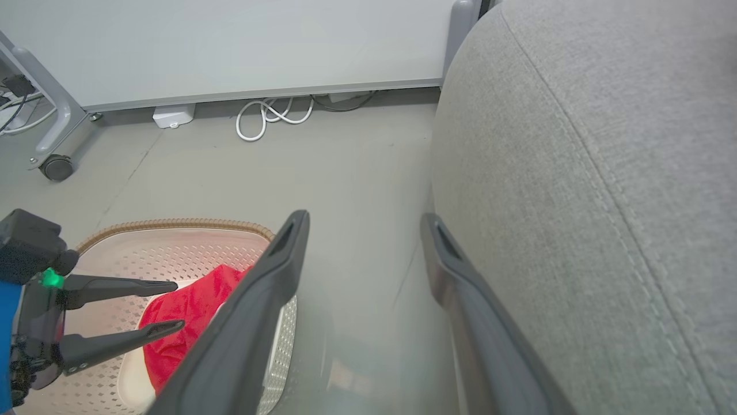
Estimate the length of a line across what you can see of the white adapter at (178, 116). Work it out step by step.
Actual size ≈ 10.1 cm
Edges: (152, 118), (193, 115)
Size in pixels = √((193 − 152)² + (118 − 115)²) = 41 px
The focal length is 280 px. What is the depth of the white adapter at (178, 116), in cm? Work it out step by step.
Distance = focal length × actual size ÷ size in pixels = 280 × 10.1 ÷ 41 = 69.0 cm
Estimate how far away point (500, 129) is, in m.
0.20
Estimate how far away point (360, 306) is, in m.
0.44
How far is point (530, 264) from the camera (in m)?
0.15
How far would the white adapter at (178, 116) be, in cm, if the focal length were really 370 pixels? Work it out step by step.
Distance = focal length × actual size ÷ size in pixels = 370 × 10.1 ÷ 41 = 91.1 cm
